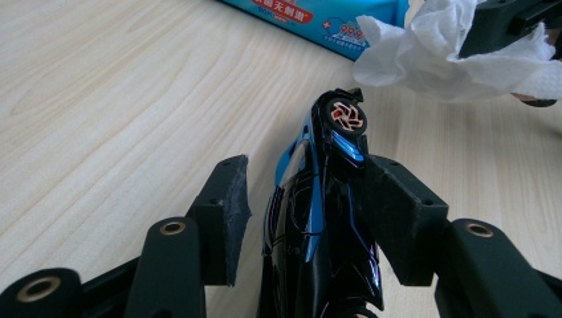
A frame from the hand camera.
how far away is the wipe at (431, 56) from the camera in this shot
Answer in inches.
5.3 in

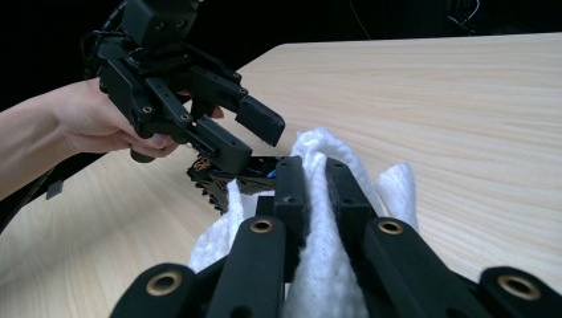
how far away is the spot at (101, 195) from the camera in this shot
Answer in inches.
14.8 in

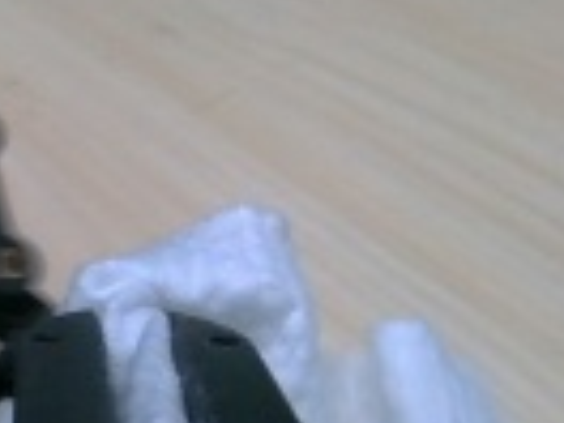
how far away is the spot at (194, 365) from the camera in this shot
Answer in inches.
3.6 in

